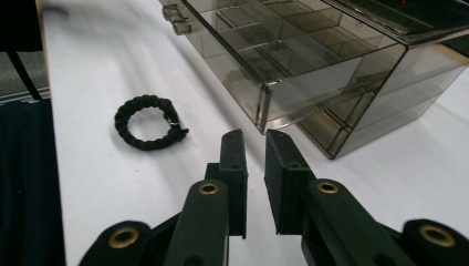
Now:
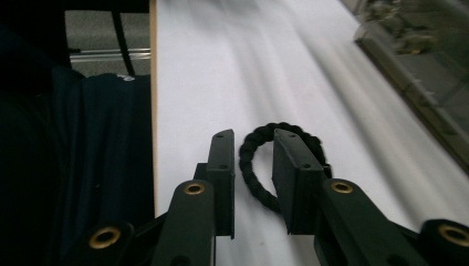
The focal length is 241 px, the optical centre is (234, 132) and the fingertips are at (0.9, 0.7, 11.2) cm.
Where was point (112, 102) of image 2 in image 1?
[20, 122]
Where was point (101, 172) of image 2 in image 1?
[20, 181]
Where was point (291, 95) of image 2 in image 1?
[161, 81]
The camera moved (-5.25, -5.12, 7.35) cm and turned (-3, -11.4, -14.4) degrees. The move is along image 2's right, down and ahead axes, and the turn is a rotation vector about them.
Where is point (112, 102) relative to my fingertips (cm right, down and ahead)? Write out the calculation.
Same point in image 1: (20, 122)
Lens distortion: small
With the camera's turn undone = (20, 122) rotated by (3, 11.4, 14.4) degrees = (101, 71)
Disparity in y = 71 - 102 = -31 px
Pixels from centre = 71 - 132 = -61 px
Depth = (focal length · move down - pixels from centre · move ahead) / disparity = (241 · (-5.12) - (-61) · 7.35) / (-31) = (-1233.92 - (-448.35)) / (-31) = -785.57 / (-31) = 25.3 cm
Right of the camera = (x - centre x) · depth / focal length = (112 - 234) · 25.3 / 241 = -12.8 cm
Down from the camera = (y - centre y) · depth / focal length = (102 - 132) · 25.3 / 241 = -3.1 cm
From the fingertips = (right, down, depth) - fingertips = (-12.8, -3.1, 25.3) - (0.9, 0.7, 11.2) = (-13.7, -3.8, 14.1) cm
If I closed now, would that point be between the fingertips? no
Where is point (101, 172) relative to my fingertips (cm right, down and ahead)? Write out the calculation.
Same point in image 1: (20, 181)
Lens distortion: small
With the camera's turn undone = (20, 181) rotated by (3, 11.4, 14.4) degrees = (91, 121)
Disparity in y = 121 - 172 = -51 px
Pixels from centre = 121 - 132 = -11 px
Depth = (focal length · move down - pixels from centre · move ahead) / disparity = (241 · (-5.12) - (-11) · 7.35) / (-51) = (-1233.92 - (-80.85)) / (-51) = -1153.07 / (-51) = 22.6 cm
Right of the camera = (x - centre x) · depth / focal length = (101 - 234) · 22.6 / 241 = -12.5 cm
Down from the camera = (y - centre y) · depth / focal length = (172 - 132) · 22.6 / 241 = 3.8 cm
From the fingertips = (right, down, depth) - fingertips = (-12.5, 3.8, 22.6) - (0.9, 0.7, 11.2) = (-13.4, 3.1, 11.4) cm
If I closed now, would that point be between the fingertips? no
